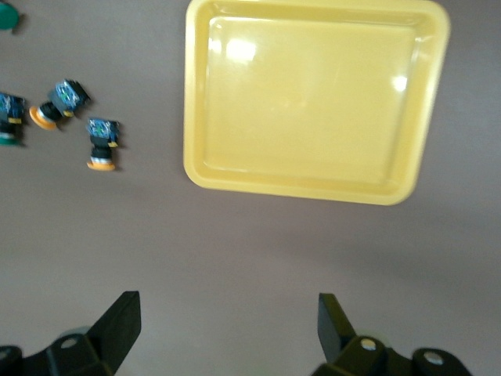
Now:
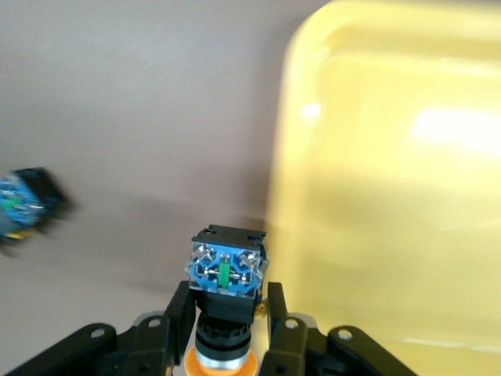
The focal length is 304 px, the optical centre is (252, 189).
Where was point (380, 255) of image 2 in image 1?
[253, 121]
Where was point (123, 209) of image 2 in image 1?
[119, 101]
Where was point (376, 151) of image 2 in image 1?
[244, 62]
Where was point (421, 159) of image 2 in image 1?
[268, 65]
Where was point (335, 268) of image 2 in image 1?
[230, 129]
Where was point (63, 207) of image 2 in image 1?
[88, 102]
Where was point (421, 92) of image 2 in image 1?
[264, 28]
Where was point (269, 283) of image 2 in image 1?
on the gripper
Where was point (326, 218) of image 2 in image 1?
[223, 101]
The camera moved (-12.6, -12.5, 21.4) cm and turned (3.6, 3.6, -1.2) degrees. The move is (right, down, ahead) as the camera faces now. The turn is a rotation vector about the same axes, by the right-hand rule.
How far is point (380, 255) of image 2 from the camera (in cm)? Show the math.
Same point in image 1: (253, 121)
Lens distortion: small
With the camera's turn undone = (253, 121) rotated by (-3.6, -3.6, 1.2) degrees = (235, 141)
Disparity in x = 235 - 380 = -145 px
Pixels from centre = 235 - 252 = -17 px
Depth = (focal length · move right - pixels from centre · move ahead) / disparity = (304 · (-12.6) - (-17) · 21.4) / (-145) = (-3830.4 - (-363.8)) / (-145) = -3466.6 / (-145) = 23.9 cm
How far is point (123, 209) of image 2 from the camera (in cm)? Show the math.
Same point in image 1: (119, 101)
Lens distortion: small
With the camera's turn undone = (119, 101) rotated by (-3.6, -3.6, 1.2) degrees = (100, 116)
Disparity in y = 116 - 209 = -93 px
Pixels from centre = 116 - 189 = -73 px
Depth = (focal length · move down - pixels from centre · move ahead) / disparity = (304 · (-12.5) - (-73) · 21.4) / (-93) = (-3800 - (-1562.2)) / (-93) = -2237.8 / (-93) = 24.1 cm
